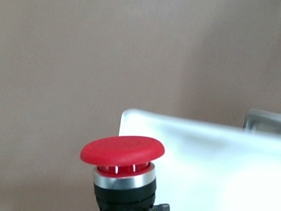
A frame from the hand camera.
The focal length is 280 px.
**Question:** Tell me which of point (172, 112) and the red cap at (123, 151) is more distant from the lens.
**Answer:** Between point (172, 112) and the red cap at (123, 151), the more distant from the lens is point (172, 112).

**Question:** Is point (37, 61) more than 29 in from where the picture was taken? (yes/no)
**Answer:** no

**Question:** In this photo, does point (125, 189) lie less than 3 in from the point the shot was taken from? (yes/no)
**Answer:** no

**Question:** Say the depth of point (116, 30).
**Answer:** Point (116, 30) is at a depth of 15.2 in.

